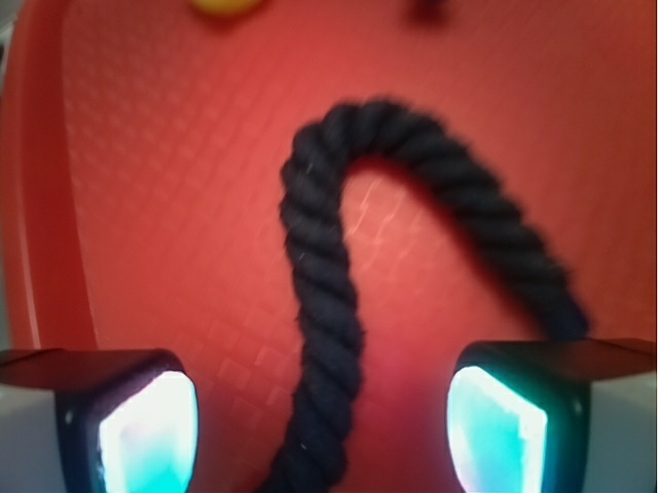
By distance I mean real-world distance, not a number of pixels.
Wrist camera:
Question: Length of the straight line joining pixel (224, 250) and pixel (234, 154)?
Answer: approx. 3.4 centimetres

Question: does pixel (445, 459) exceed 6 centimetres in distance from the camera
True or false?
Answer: true

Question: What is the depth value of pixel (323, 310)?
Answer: approx. 9.0 centimetres

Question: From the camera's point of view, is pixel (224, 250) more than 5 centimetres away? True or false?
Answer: true

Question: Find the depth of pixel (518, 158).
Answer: approx. 10.8 centimetres

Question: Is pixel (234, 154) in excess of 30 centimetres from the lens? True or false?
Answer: false

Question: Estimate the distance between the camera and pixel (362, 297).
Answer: approx. 10.3 centimetres

